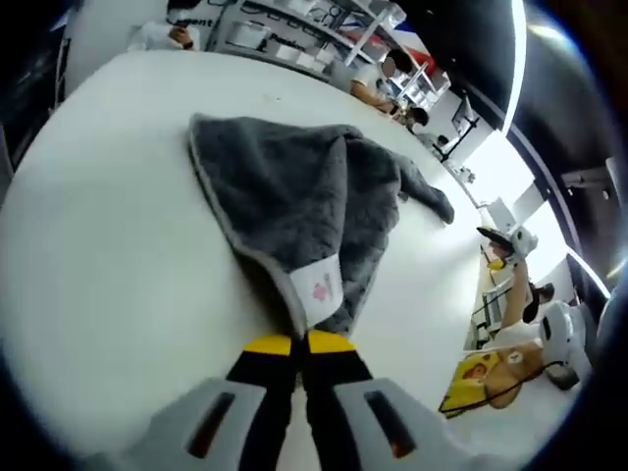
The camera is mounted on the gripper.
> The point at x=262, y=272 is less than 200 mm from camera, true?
Yes.
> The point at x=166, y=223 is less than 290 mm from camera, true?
Yes.
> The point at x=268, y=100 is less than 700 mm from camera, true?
Yes.
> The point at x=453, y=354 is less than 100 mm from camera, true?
No.
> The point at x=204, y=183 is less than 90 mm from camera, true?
No.
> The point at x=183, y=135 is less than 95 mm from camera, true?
No.
